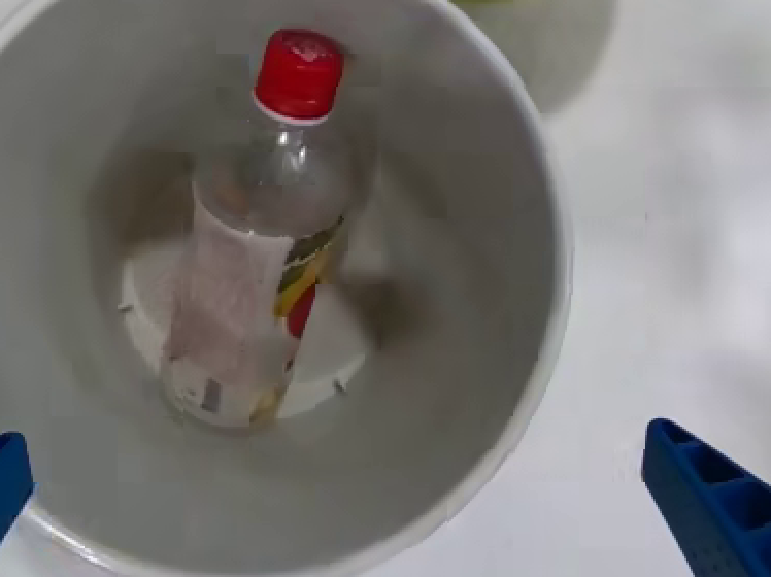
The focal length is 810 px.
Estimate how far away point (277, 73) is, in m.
0.308
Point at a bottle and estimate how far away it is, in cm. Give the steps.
Pixel: (266, 221)
Edge pixels: (194, 204), (333, 253)
Size in pixels = sqrt((333 - 194)^2 + (253 - 204)^2) = 147 px
Physical size ≈ 6.4 cm
Depth = focal length * physical size / size in pixels = 810 * 6.4 / 147 = 35.3 cm
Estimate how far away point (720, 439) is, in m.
0.485
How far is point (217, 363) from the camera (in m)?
0.375
